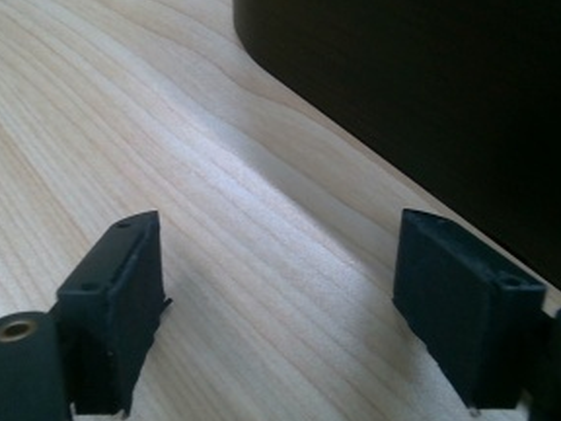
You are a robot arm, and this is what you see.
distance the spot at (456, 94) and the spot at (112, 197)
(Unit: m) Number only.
0.093
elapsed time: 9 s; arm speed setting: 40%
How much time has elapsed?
The elapsed time is 9 s.
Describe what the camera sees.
Two black gripper fingers reach in from the lower left and lower right above a pale surface with wood grain. A large, very dark object with a rounded corner fills the upper right. There is nothing between the fingers, and a soft patch of light shows on the surface.
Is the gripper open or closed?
It is open.
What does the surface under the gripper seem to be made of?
It seems to be made of light wood or a wood-look laminate.
